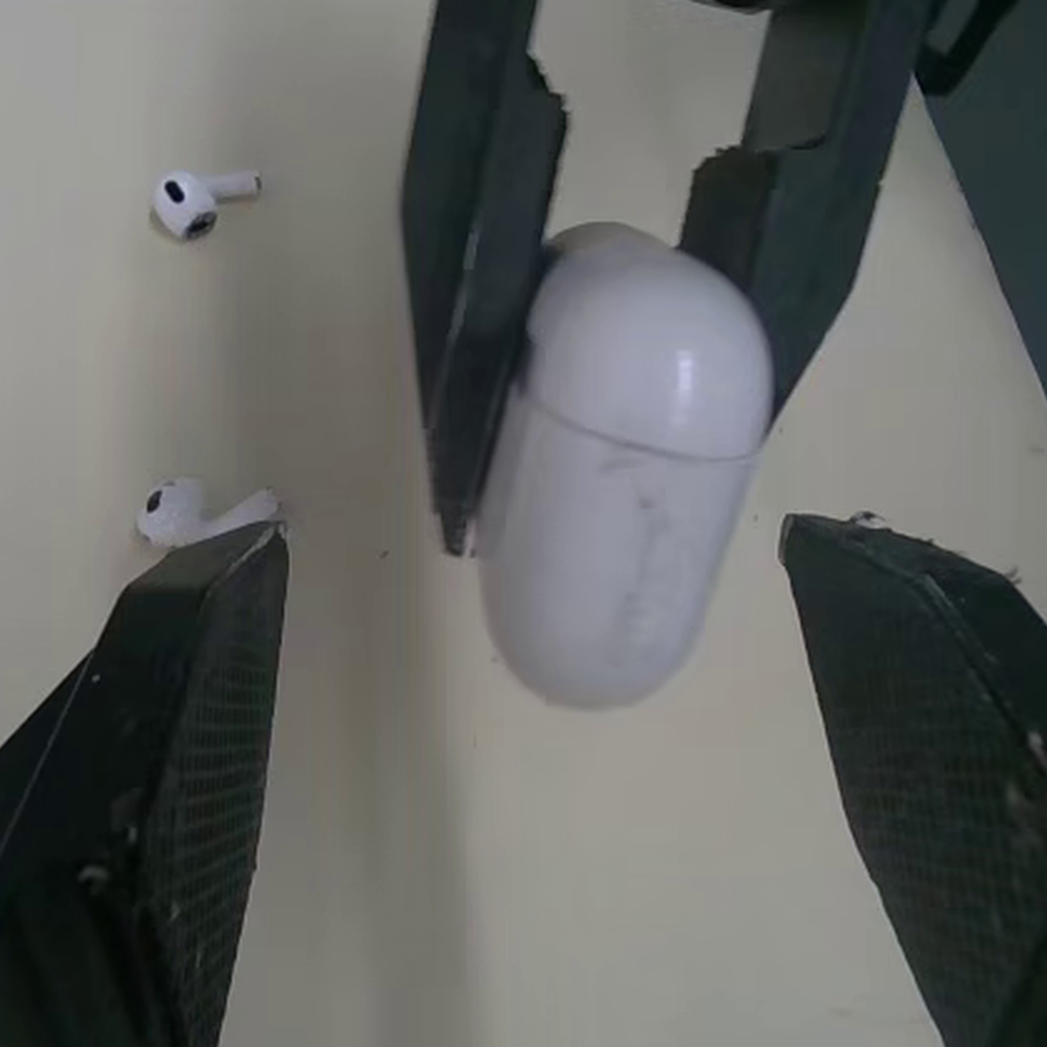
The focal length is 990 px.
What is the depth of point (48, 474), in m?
0.222
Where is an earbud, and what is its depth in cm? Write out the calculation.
Pixel: (170, 519)
Endpoints: (140, 513), (277, 513)
Apparent span = 277 - 140 = 137 px
Real span ≈ 3.0 cm
Distance from the camera = focal length · real span / apparent span = 990 · 3.0 / 137 = 21.7 cm
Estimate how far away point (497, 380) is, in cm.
9.5
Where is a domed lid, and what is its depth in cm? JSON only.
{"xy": [651, 355], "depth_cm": 7.7}
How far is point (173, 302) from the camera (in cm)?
25.0
